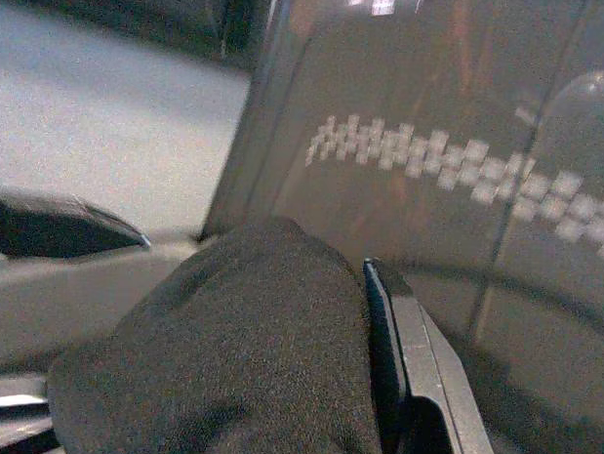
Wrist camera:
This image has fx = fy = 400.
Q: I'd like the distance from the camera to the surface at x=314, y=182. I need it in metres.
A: Around 0.315 metres.
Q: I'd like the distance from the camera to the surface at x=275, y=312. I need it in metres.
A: Around 0.079 metres.
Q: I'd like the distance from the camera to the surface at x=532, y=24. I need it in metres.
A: Around 0.209 metres.
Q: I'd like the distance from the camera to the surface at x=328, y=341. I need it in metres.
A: Around 0.075 metres.
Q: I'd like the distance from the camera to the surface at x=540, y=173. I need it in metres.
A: Around 0.212 metres.
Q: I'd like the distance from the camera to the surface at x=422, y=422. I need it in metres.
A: Around 0.066 metres.
